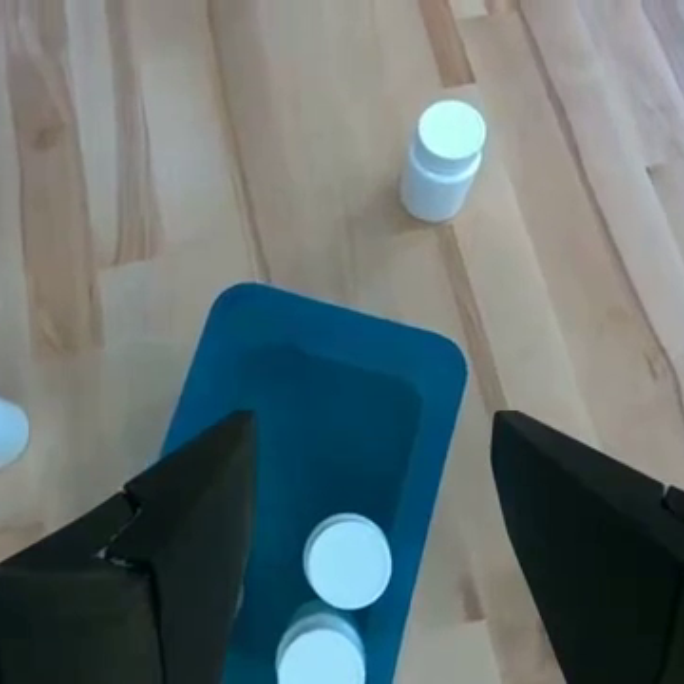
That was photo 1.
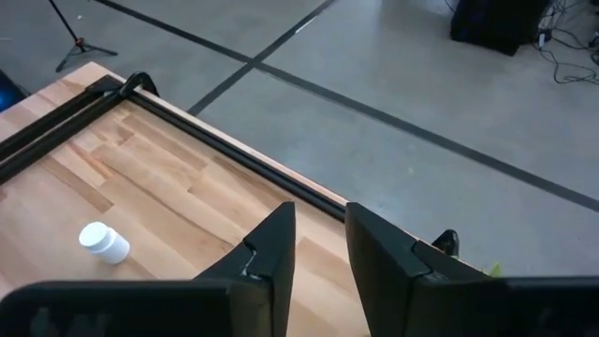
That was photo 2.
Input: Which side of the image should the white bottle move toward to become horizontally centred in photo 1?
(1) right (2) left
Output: 2
